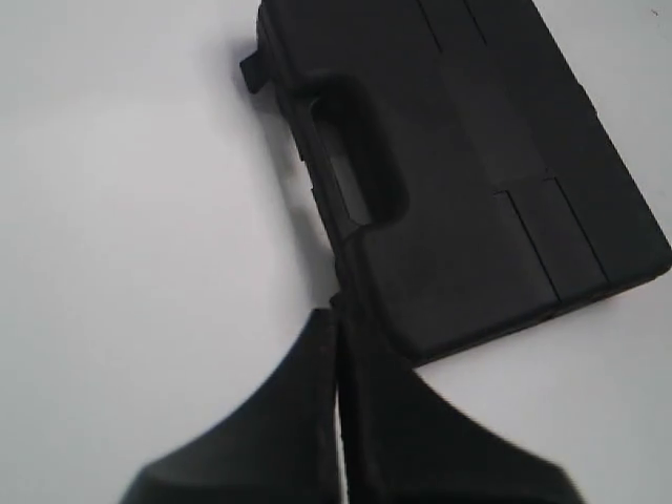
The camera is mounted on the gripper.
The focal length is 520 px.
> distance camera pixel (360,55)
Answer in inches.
13.7 inches.
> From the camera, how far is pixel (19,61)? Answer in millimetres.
359 millimetres.
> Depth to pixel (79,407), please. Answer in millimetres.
292 millimetres.
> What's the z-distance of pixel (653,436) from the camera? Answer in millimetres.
348 millimetres.
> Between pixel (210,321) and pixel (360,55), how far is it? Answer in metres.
0.200 metres.
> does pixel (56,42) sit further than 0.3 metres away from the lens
Yes.
